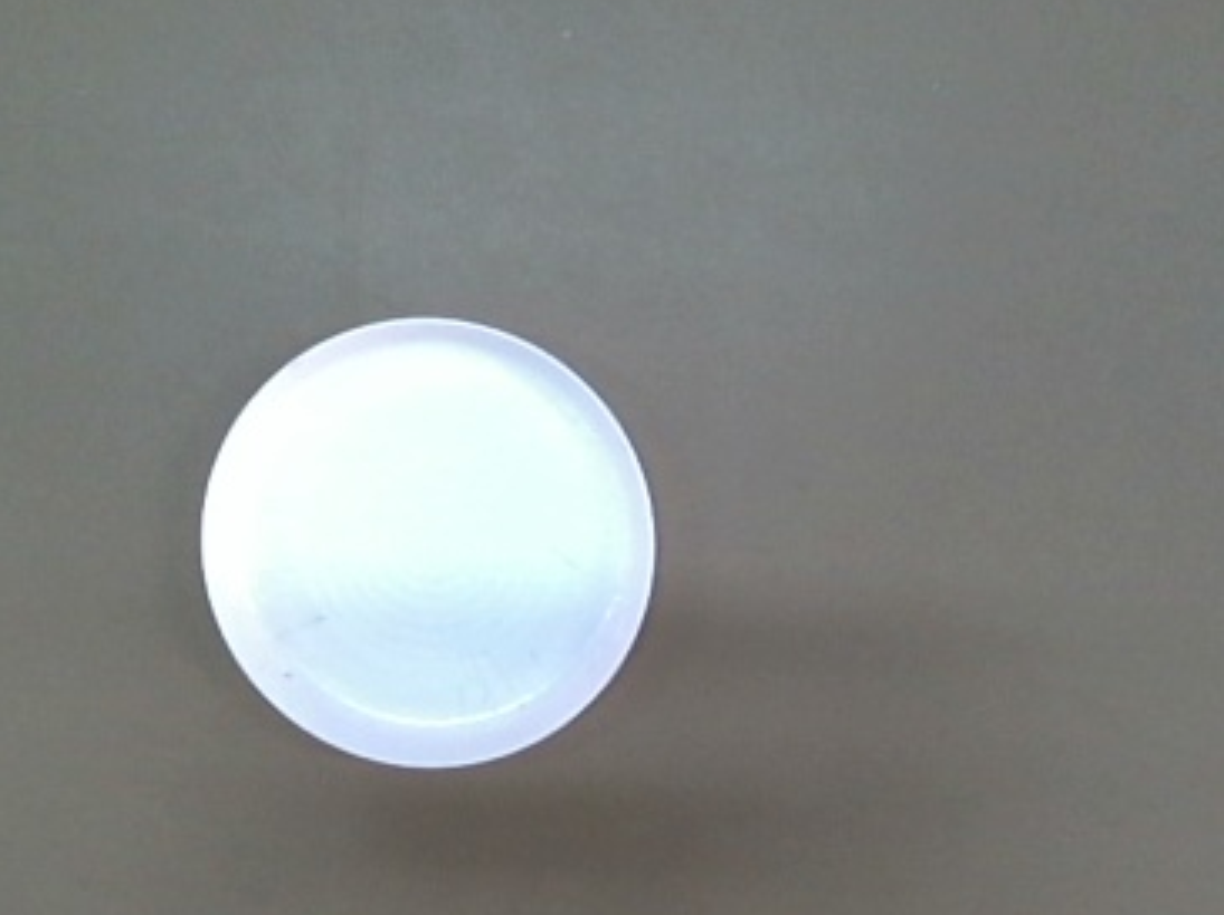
The pink plate is roughly 18.7 cm across.
The z-distance from the camera to the pink plate is 54.3 cm.
